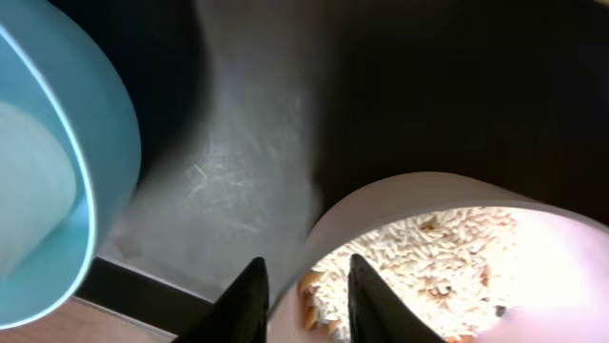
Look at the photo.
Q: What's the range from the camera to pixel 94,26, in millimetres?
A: 108 millimetres or so.
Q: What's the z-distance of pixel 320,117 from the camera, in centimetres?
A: It's roughly 11.7 centimetres from the lens.
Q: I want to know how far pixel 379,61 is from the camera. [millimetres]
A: Maybe 108 millimetres.
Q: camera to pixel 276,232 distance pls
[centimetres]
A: That's 13.8 centimetres.
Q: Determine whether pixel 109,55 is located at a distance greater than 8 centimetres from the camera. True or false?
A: true
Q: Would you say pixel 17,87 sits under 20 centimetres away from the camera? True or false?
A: true
